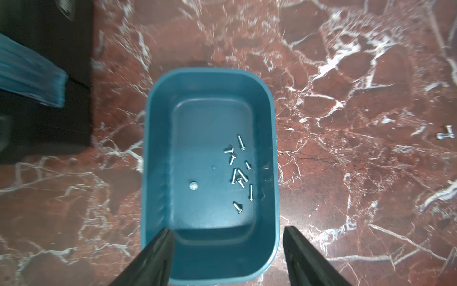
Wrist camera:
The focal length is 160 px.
Range to the small silvery metal screw at pixel (x=241, y=145)?
Options: 26.1 cm | 5.5 cm | 15.5 cm | 9.3 cm
26.1 cm
Find the left/right offset of the small silvery metal screw at pixel (x=241, y=145) relative to the tips of the gripper.
Options: left by 2.3 cm | right by 2.3 cm
right by 2.3 cm
